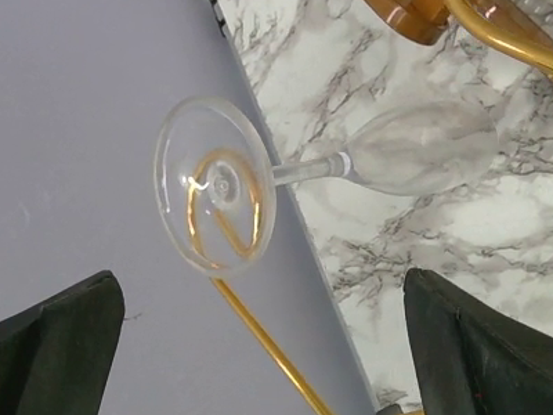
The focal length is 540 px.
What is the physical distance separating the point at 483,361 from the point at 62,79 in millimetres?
514

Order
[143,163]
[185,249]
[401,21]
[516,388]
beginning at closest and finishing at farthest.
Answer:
[516,388] < [185,249] < [401,21] < [143,163]

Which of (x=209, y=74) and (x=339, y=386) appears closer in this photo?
(x=339, y=386)

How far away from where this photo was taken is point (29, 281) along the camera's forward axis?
0.43 m

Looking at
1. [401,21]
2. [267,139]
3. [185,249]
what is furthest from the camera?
[267,139]

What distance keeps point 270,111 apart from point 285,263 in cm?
16.5

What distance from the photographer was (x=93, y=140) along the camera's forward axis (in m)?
0.51

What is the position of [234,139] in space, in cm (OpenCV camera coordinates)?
(-1.6, -2.6, 20.3)

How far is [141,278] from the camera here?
1.602ft

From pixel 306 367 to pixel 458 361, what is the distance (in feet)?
1.53

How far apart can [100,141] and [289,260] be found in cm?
23.0

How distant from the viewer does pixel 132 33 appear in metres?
0.59

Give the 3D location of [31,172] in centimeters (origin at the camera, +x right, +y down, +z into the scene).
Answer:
(-21.0, -3.0, 46.7)

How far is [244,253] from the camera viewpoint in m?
0.21

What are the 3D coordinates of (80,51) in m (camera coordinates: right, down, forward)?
(-0.195, -0.155, 0.545)

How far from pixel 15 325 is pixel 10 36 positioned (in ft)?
1.60

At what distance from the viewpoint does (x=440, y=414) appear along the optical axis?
115mm

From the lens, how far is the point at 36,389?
3.82 inches

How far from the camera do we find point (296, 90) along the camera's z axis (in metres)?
0.55

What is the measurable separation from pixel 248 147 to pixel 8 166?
337mm

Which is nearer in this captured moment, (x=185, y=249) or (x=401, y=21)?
(x=185, y=249)

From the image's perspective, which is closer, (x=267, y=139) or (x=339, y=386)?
(x=339, y=386)

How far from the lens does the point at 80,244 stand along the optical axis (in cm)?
46.8
